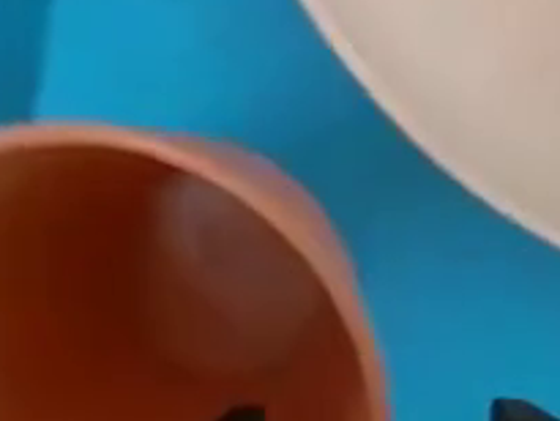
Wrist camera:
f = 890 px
How far away does point (x=416, y=408) sit from the point where this was shot in centimeters?
21.2

Tell me the distance from the viewpoint to point (x=476, y=315). Report lengths in centimeters.
20.7

Tell me the distance from the viewpoint to point (x=69, y=211). Report lengths in centimeters.
17.3

What's the camera depth reading for point (x=312, y=113) in centimeters?
20.5

How far apart are point (x=487, y=373) and point (x=416, y=408) in real space, point to point in centimeters?
1.9

Estimate the distance from the camera to point (x=487, y=373). Report lengths in centimeters.
20.9

What's the distance from my viewpoint to point (x=99, y=345) in centimeters?
18.6

